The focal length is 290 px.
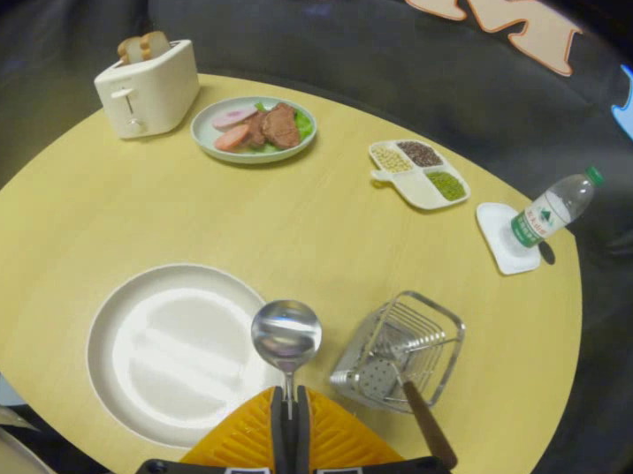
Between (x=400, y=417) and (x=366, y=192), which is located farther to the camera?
(x=366, y=192)

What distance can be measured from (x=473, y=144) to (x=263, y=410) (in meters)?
0.66

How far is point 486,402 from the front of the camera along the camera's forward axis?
268mm

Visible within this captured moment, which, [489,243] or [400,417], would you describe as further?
[489,243]

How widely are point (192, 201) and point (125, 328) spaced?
21.3 centimetres

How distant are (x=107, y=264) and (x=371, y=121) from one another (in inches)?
21.76

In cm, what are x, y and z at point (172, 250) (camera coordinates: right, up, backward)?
(-17.6, -1.4, -32.6)

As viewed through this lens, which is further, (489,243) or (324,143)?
(324,143)

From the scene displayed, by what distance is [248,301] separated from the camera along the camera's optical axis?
11.15 inches

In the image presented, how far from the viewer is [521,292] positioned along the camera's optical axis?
36.6 cm

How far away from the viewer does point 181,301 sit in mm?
278

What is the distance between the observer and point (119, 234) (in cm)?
32.6

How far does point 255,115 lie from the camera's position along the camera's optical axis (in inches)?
18.21

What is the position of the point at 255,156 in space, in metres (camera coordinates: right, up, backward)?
(-0.084, 0.134, -0.394)

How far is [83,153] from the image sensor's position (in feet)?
1.34

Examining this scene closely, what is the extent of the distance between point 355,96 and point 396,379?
25.14 inches

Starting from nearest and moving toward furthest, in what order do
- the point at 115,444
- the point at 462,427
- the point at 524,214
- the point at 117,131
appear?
the point at 115,444 → the point at 462,427 → the point at 524,214 → the point at 117,131

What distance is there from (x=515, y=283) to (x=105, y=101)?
73.2cm

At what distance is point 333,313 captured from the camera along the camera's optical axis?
0.31 m

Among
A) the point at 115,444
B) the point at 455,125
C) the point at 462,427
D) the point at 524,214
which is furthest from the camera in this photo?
the point at 455,125

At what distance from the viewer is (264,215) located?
1.231 ft

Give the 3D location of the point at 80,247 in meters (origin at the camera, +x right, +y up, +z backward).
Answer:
(-0.321, -0.002, -0.303)

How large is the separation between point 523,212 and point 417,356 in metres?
0.30
